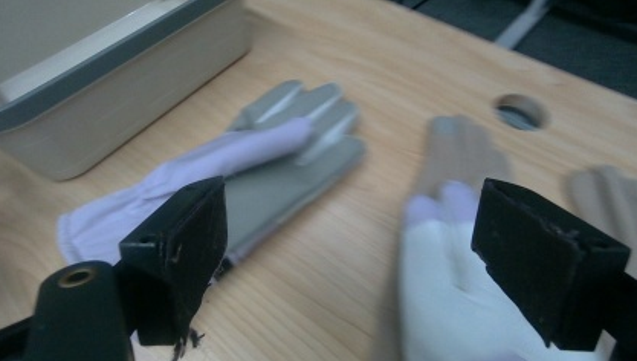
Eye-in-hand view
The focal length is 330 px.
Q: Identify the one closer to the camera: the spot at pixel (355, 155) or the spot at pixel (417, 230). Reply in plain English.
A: the spot at pixel (417, 230)
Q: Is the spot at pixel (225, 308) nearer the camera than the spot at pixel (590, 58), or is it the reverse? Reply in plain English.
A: The spot at pixel (225, 308), I think.
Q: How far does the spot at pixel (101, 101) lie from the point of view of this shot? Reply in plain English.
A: The depth is 26.1 centimetres.
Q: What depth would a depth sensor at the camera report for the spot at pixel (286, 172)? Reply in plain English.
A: About 26.2 centimetres from the camera.
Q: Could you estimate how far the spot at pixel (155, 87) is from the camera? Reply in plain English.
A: It's about 29.6 centimetres away.
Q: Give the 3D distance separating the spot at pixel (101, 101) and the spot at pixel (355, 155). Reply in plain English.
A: Roughly 20.7 centimetres.
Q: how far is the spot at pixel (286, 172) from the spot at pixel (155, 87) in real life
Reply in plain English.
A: That's roughly 14.7 centimetres.
